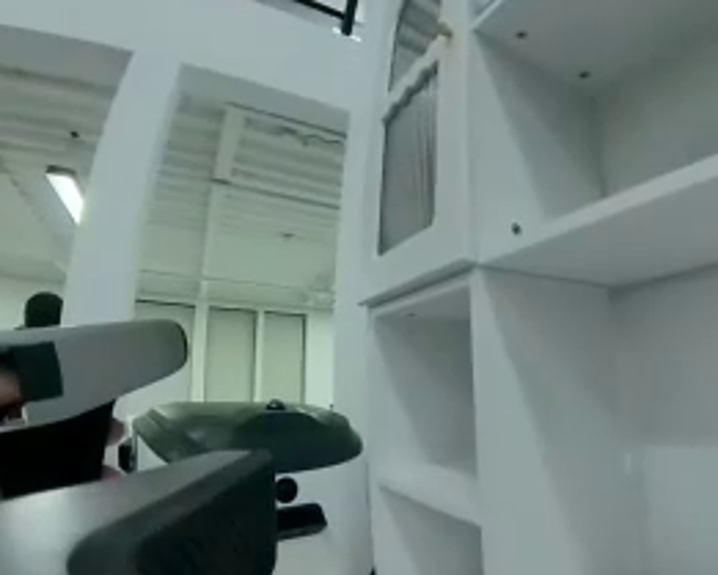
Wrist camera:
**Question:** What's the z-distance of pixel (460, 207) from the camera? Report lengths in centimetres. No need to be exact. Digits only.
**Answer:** 42

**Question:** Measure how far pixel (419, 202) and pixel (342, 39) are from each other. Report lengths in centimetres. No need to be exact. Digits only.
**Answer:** 183

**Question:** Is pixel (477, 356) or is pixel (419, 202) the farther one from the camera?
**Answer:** pixel (419, 202)

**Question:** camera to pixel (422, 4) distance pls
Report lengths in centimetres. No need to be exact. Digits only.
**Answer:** 61

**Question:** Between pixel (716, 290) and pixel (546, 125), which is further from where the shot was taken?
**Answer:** pixel (546, 125)

